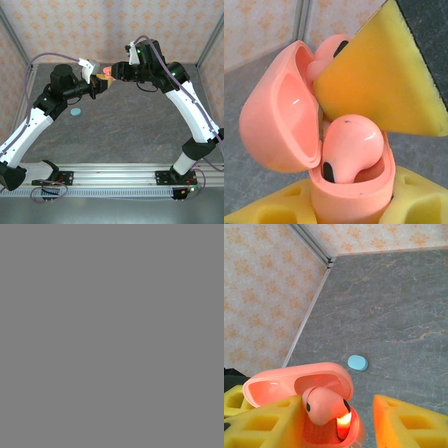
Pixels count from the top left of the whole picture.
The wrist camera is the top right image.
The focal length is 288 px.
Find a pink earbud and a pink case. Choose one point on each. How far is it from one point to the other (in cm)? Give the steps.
Pink earbud: at (352, 151), depth ≈ 6.7 cm
Pink case: at (349, 206), depth ≈ 6.3 cm
Difference in the image plane ≈ 1.1 cm
Depth difference = 6.7 − 6.3 = 0.4 cm
Distance = √(difference in the image plane² + depth difference²) = √(1.1² + 0.4²) = 1.2 cm
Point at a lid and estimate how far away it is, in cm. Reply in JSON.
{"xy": [277, 118], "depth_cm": 5.7}
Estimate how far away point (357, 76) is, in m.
0.08
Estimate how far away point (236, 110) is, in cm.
63.1
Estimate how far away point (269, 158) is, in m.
0.06
